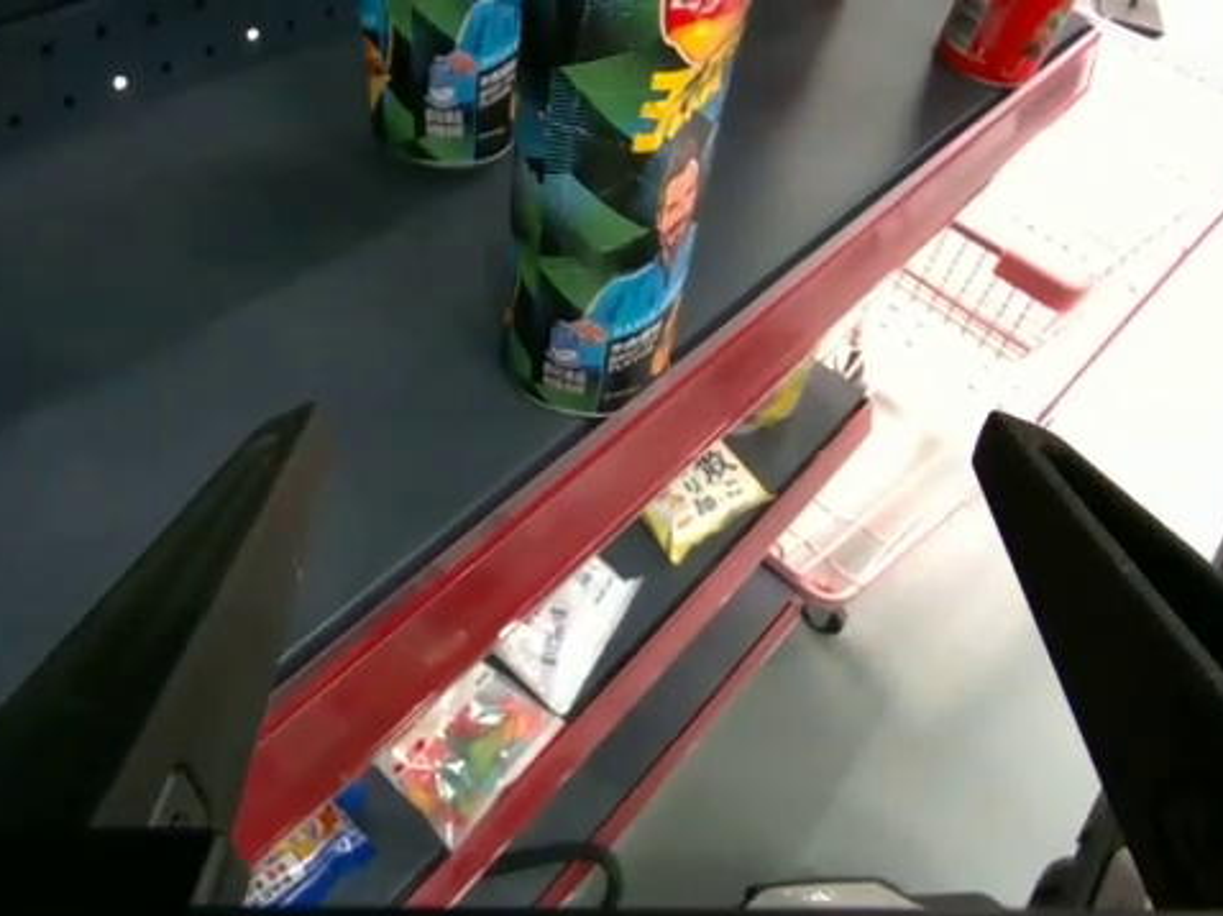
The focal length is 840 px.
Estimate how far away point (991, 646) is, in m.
1.381
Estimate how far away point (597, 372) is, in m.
0.312
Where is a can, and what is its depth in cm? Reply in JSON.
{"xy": [628, 60], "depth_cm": 23.5}
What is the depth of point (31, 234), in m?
0.360
